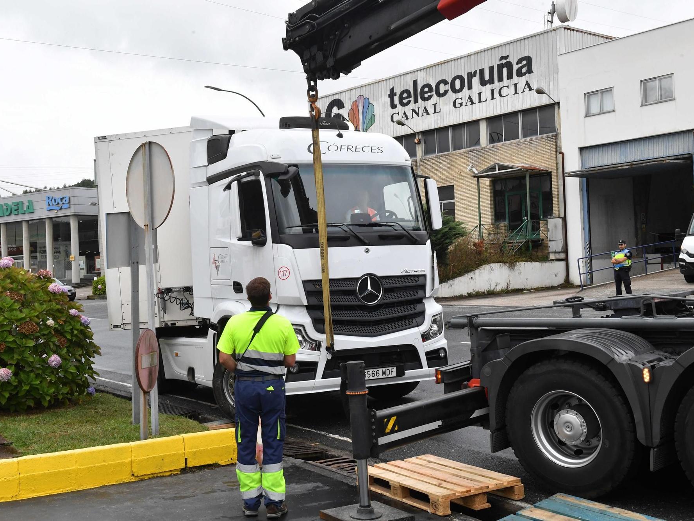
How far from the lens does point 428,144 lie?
38747mm

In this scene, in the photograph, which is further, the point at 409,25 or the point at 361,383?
the point at 409,25

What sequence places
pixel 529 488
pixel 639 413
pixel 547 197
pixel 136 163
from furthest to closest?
pixel 547 197, pixel 136 163, pixel 529 488, pixel 639 413

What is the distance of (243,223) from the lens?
27.3 feet

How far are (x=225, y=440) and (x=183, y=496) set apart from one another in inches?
40.1

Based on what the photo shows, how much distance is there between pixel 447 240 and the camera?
29.3 metres

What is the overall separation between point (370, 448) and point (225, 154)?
4.83 metres

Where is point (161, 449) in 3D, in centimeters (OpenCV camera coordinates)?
(-158, 161, 652)

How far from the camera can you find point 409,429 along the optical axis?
5.46 m

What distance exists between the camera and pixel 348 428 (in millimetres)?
8408

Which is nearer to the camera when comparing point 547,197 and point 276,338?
point 276,338

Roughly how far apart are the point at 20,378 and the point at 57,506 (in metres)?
3.30

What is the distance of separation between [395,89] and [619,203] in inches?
521

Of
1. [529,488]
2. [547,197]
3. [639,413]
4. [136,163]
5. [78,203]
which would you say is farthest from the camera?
[78,203]

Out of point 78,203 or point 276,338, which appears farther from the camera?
point 78,203

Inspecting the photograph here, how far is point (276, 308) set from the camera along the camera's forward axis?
7967 millimetres

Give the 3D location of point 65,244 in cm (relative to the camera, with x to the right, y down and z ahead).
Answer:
(-2487, -138, 6707)

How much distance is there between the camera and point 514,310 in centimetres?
664

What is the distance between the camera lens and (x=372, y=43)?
26.0 feet

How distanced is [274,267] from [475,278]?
22560mm

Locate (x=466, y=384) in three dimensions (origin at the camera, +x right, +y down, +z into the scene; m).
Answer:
(0.98, 1.02, 6.33)

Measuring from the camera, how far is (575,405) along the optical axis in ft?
17.7

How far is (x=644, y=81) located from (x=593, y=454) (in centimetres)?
2643
